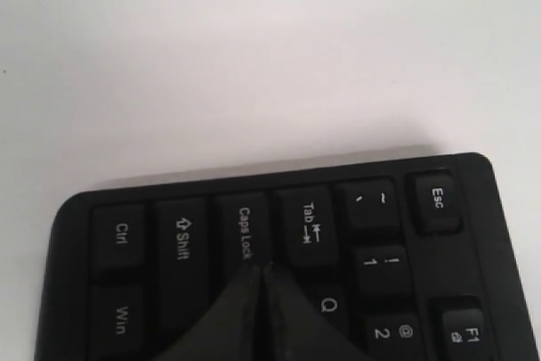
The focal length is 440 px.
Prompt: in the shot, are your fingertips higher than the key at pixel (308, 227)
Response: no

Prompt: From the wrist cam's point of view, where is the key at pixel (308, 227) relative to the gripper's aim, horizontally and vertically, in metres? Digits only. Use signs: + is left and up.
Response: -0.014, +0.021

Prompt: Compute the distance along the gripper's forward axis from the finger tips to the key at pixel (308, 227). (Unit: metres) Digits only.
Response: 0.014

